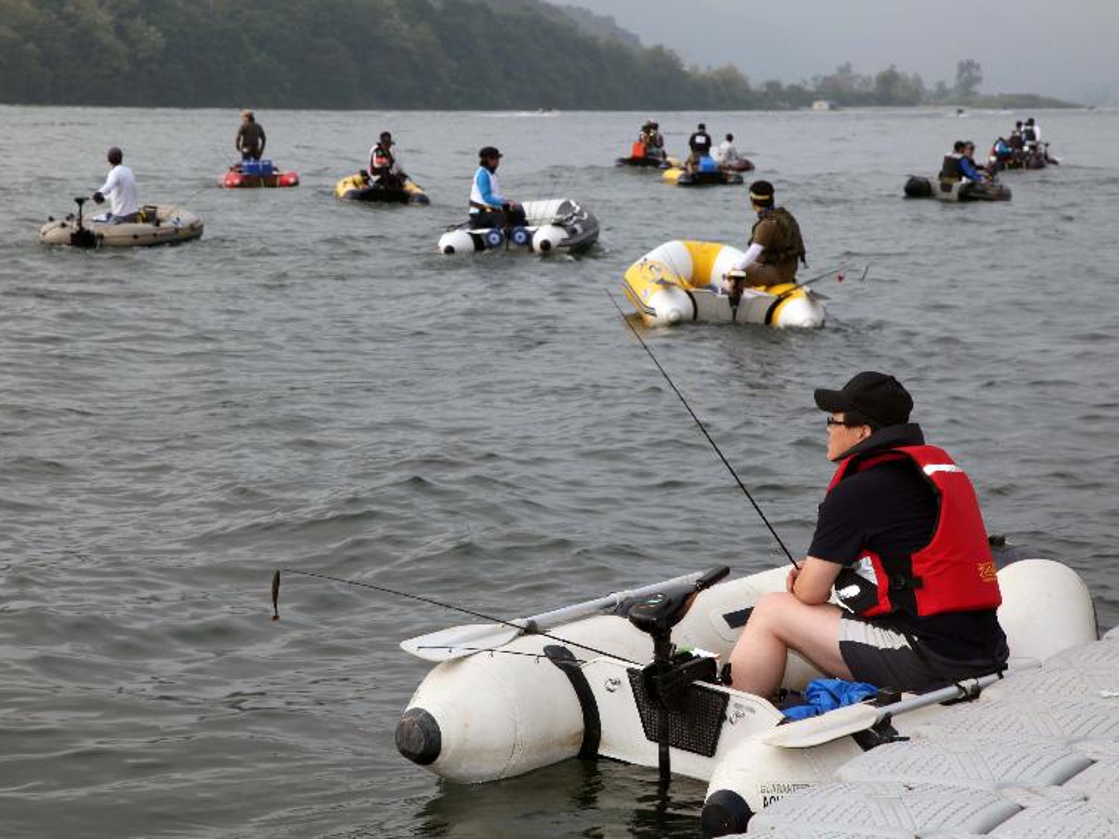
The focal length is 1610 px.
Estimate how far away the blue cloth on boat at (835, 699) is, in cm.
600.4
